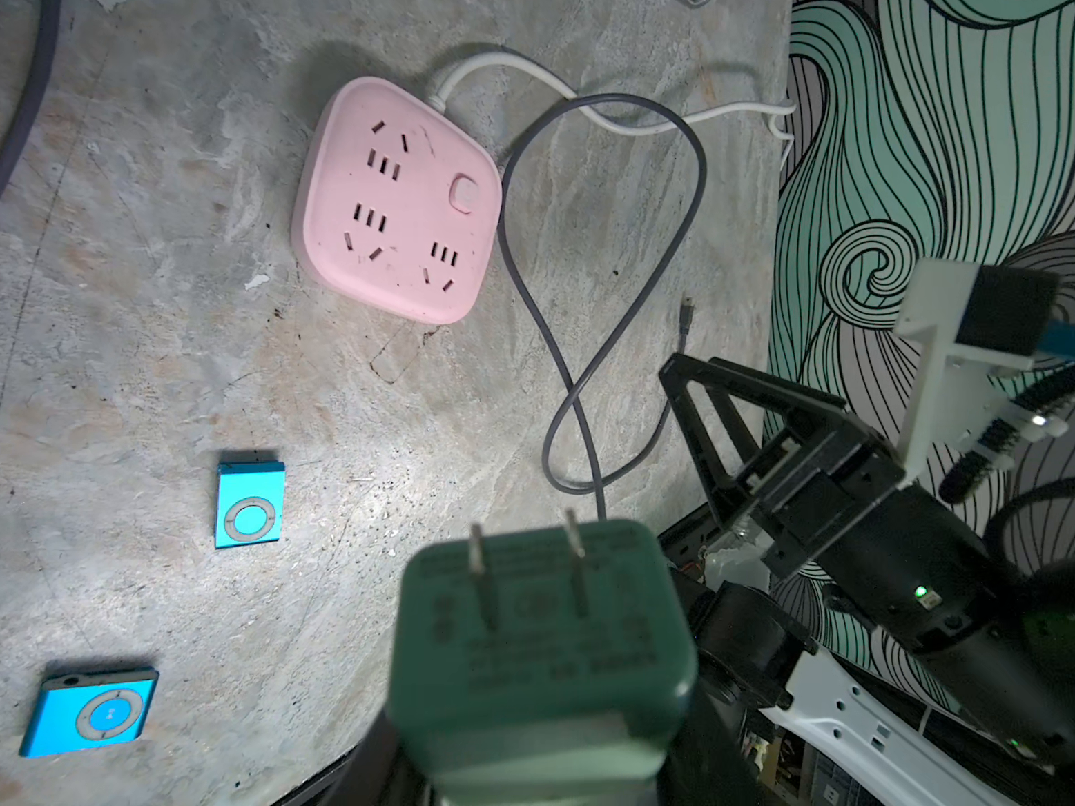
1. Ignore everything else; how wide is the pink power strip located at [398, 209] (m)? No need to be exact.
0.10
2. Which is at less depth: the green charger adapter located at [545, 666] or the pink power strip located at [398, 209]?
green charger adapter
